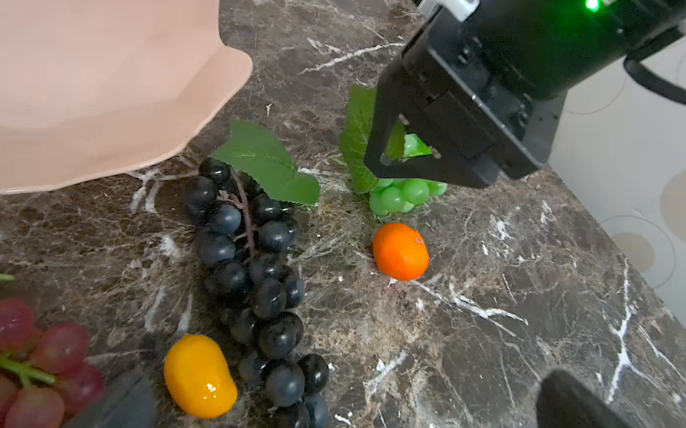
Point [477, 397] or point [48, 391]: which one is farther away from the camera? Answer: Point [477, 397].
which one closer to camera, the glossy pale pink faceted bowl at [27, 22] or point [39, 146]? Answer: Point [39, 146].
Please verify whether the lens is less than 0.08 m from point [62, 345]. Answer: No.
Which one is closer to the lens, point [648, 340] or point [169, 338], in this image? Answer: Point [169, 338].
Can you estimate how far point [478, 154] is from the glossy pale pink faceted bowl at [27, 22] (m)? Answer: Approx. 0.30 m.
Determine the distance from point [62, 345] to point [648, 340]. In m, please. Answer: Approx. 0.53 m.
How far would I have to move to get from point [48, 391] to point [169, 338] in a straight line (m)? Answer: Approx. 0.06 m.
